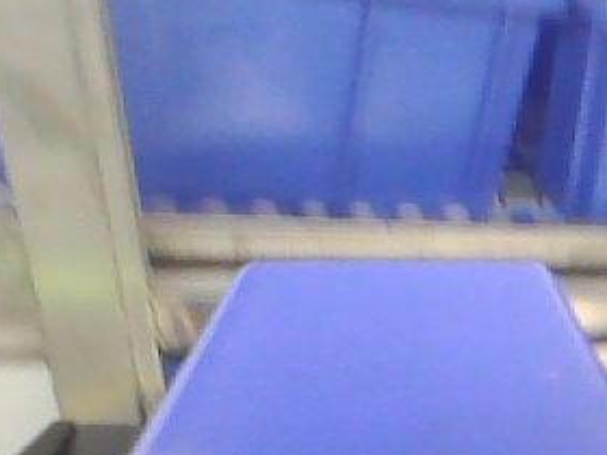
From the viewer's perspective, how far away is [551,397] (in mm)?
87

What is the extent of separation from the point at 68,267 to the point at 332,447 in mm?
543

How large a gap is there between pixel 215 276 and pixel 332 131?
14.4 cm

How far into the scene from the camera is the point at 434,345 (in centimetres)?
9.9

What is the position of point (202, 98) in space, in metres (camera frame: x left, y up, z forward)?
(0.064, 0.083, 0.702)

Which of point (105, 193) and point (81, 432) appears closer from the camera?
point (81, 432)

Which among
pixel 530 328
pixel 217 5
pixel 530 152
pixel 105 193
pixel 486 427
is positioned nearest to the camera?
pixel 486 427

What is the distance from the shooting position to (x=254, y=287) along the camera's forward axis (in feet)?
0.393

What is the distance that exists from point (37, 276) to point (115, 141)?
8.8 cm

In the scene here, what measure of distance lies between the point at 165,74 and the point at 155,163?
0.060 meters

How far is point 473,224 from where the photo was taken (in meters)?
0.715

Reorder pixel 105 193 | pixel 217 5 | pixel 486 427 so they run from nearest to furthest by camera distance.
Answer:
pixel 486 427, pixel 105 193, pixel 217 5

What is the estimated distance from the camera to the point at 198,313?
635mm

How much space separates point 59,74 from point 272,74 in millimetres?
177

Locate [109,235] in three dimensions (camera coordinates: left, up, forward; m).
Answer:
(0.107, -0.005, 0.603)

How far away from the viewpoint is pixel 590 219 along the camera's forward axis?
738 mm

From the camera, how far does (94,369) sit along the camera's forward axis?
629 millimetres

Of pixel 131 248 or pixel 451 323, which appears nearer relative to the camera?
pixel 451 323

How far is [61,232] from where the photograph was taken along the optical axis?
59.8 centimetres

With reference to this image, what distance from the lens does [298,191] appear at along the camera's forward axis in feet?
2.448

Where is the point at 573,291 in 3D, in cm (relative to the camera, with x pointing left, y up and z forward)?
(-17.8, -4.2, 70.0)

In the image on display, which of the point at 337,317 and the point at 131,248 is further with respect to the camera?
the point at 131,248
